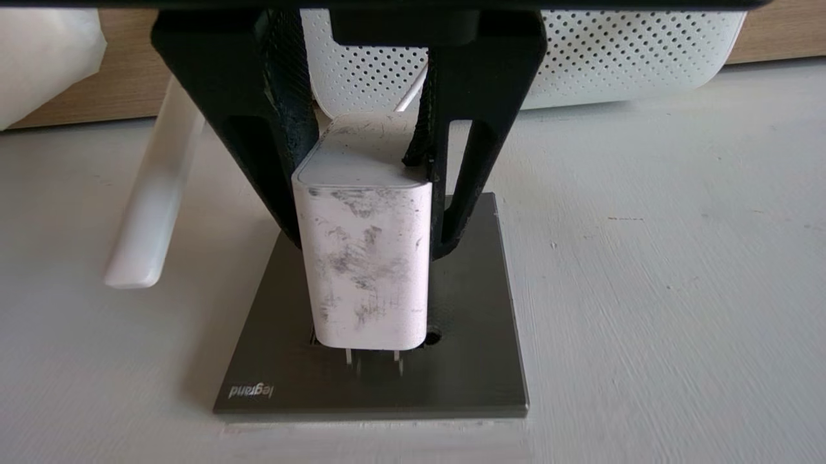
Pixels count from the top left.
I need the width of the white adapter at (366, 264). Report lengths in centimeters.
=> 3.0 centimetres
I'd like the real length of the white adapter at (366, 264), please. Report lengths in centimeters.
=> 5.2 centimetres
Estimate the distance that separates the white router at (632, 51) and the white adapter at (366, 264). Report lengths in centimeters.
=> 18.3 centimetres
